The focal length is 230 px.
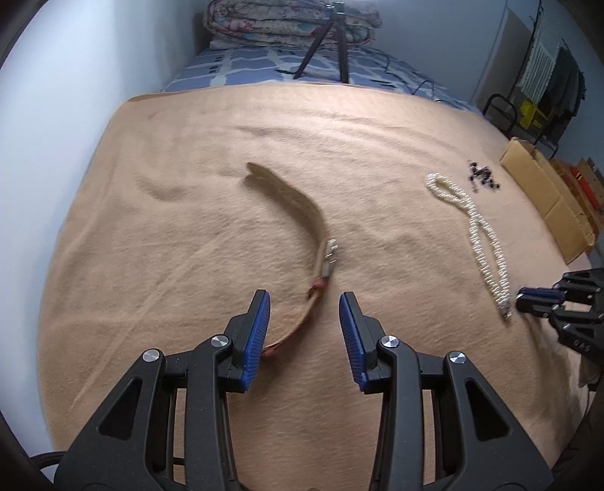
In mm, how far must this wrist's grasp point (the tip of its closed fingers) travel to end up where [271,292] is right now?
25

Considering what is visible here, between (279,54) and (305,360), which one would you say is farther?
(279,54)

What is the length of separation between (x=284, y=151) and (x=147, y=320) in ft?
0.652

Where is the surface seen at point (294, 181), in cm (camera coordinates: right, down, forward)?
(-0.8, -5.1, 20.6)

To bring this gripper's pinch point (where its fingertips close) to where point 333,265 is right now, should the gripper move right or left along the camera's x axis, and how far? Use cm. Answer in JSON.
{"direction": "right", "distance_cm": 2.1}

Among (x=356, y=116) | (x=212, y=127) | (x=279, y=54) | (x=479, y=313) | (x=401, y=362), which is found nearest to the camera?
(x=401, y=362)

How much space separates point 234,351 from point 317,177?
0.173 meters

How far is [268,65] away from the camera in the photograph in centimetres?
48.3

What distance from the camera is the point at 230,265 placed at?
0.152 m

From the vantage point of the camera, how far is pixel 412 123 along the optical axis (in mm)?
322

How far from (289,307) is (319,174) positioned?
13.0cm

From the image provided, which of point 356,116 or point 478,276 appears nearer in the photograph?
point 478,276

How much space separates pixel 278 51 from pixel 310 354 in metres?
0.866

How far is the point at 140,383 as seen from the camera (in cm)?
5.2

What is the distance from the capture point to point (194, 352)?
7.0cm

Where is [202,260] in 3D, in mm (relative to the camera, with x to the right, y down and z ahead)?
(-70, 15, 152)

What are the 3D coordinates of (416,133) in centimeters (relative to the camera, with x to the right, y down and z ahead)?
(17.2, -15.9, 29.9)

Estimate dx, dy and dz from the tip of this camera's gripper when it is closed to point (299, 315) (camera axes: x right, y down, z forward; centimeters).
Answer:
(-0.2, 1.3, 0.8)

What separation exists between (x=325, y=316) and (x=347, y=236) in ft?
0.216

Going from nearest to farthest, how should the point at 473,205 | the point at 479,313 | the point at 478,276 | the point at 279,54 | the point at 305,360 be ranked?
the point at 305,360 → the point at 479,313 → the point at 478,276 → the point at 473,205 → the point at 279,54

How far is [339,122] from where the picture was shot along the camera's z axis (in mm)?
281

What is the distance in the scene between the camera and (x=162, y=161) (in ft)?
0.676

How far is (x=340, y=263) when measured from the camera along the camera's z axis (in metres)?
0.164

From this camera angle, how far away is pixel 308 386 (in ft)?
0.376

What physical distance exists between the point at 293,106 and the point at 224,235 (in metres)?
0.232

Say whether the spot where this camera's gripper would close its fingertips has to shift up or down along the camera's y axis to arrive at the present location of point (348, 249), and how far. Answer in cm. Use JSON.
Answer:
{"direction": "up", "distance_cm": 2.7}

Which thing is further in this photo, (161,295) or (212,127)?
(212,127)
